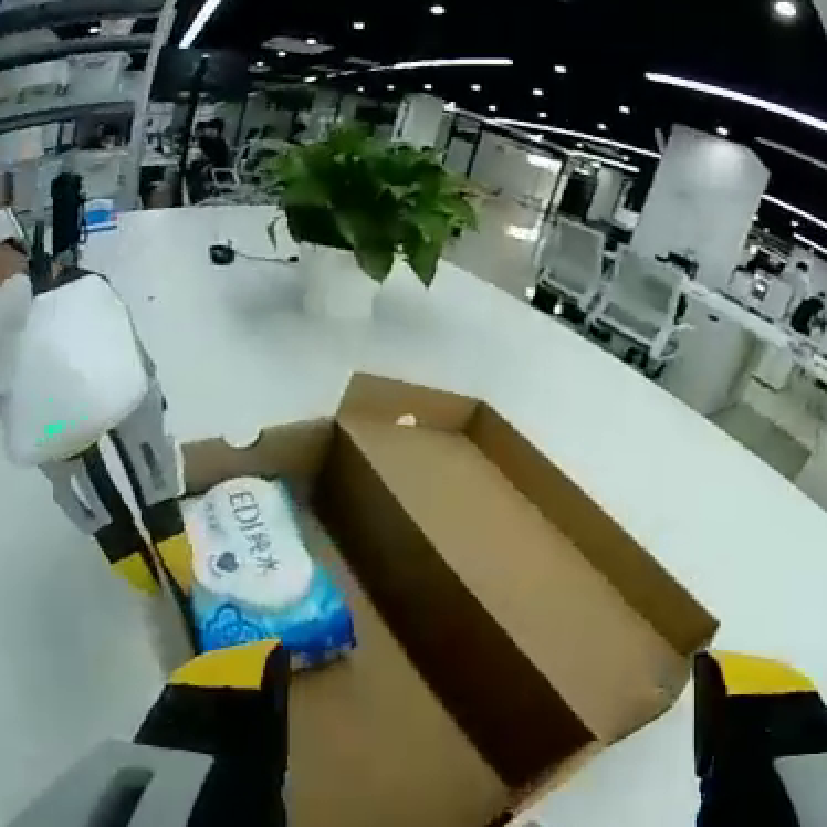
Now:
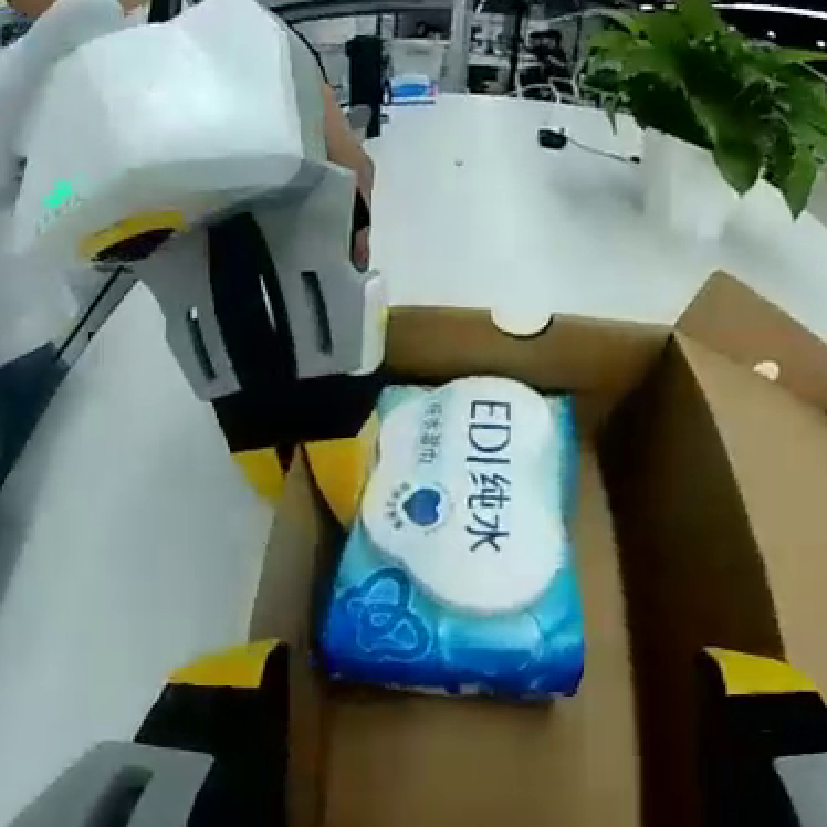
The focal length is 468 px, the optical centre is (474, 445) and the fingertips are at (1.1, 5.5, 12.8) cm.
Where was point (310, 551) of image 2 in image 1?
[177, 609]
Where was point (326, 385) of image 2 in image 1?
[161, 507]
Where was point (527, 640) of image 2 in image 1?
[313, 612]
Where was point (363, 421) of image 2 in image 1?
[184, 520]
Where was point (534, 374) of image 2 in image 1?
[259, 469]
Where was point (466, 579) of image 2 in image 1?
[267, 591]
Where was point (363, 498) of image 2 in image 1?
[193, 569]
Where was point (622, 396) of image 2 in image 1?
[315, 467]
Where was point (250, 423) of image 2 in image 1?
[123, 540]
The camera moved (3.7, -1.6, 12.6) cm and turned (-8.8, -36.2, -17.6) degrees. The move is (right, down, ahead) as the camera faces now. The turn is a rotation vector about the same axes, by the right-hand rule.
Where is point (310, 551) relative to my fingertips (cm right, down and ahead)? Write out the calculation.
Match in image 1: (177, 609)
Lens distortion: too large to triangulate
Depth by eye ≈ 15.8 cm
Right of the camera ≈ -5.9 cm
Down from the camera ≈ 3.8 cm
Offset = (right, down, depth) - fingertips = (-5.9, 3.8, 15.8) - (1.1, 5.5, 12.8) = (-7.0, -1.7, 3.0) cm
Would closing now pinch that exact spot? no
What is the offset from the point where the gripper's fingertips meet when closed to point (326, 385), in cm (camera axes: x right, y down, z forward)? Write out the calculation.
Match in image 1: (161, 507)
Lens distortion: too large to triangulate
Depth by eye ≈ 14.4 cm
Right of the camera ≈ -4.8 cm
Down from the camera ≈ -1.9 cm
Offset = (right, down, depth) - fingertips = (-4.8, -1.9, 14.4) - (1.1, 5.5, 12.8) = (-5.9, -7.4, 1.6) cm
Would closing now pinch that exact spot? no
